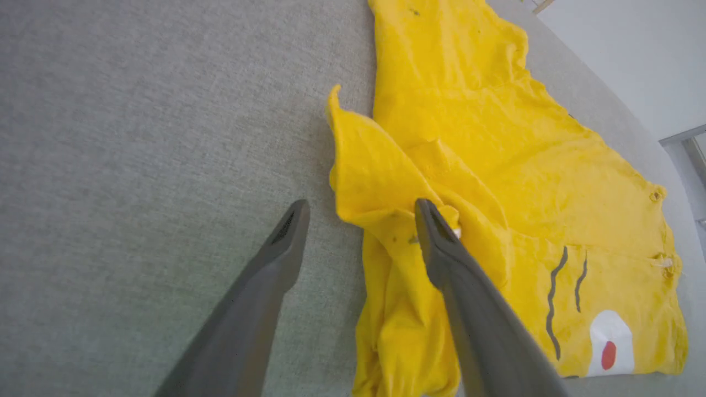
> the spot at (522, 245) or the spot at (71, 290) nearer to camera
the spot at (71, 290)
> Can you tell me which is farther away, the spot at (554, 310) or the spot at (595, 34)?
The spot at (595, 34) is farther.
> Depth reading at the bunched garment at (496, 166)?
That's 19.2 centimetres.
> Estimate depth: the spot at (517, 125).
21.2 centimetres.
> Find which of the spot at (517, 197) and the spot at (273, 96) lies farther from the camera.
The spot at (517, 197) lies farther out.
